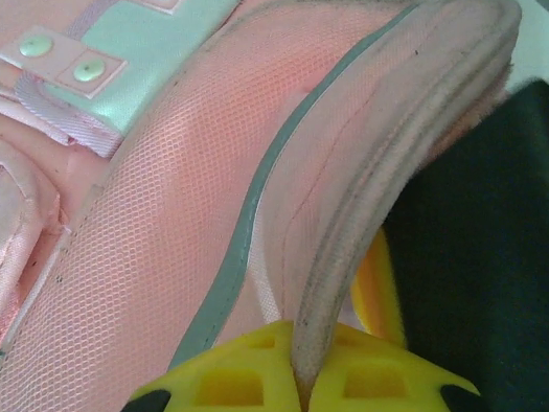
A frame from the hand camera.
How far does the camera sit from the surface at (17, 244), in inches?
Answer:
7in
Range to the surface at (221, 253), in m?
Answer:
0.16m
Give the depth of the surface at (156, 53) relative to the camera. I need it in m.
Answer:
0.20m
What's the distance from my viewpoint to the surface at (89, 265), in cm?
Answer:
15cm
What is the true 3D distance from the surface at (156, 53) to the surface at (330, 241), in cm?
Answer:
16cm
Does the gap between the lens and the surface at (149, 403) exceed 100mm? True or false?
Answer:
False
